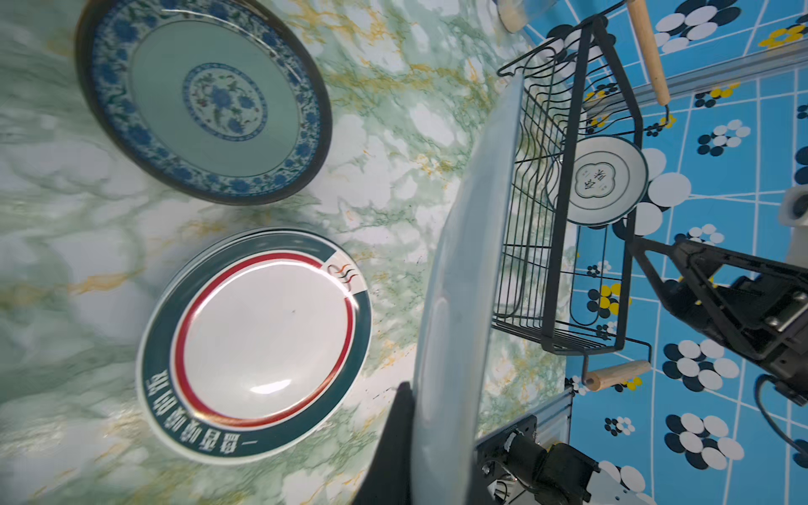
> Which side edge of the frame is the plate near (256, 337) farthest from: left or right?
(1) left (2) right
(2)
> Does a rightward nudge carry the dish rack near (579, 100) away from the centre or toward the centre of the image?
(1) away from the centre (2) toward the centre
(1)
